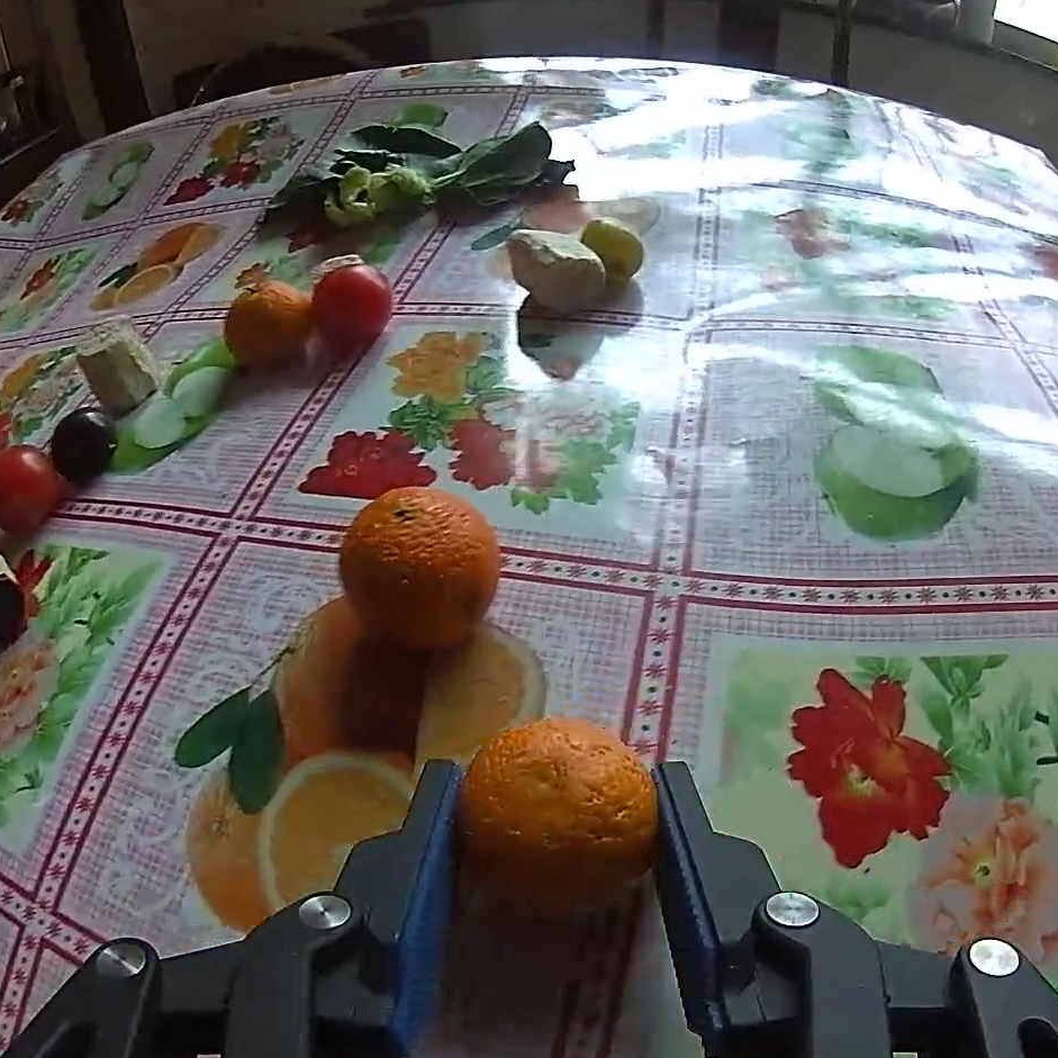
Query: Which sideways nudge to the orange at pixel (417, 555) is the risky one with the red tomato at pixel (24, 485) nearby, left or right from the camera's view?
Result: left
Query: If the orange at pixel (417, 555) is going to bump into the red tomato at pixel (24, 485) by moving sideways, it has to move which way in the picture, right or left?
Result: left
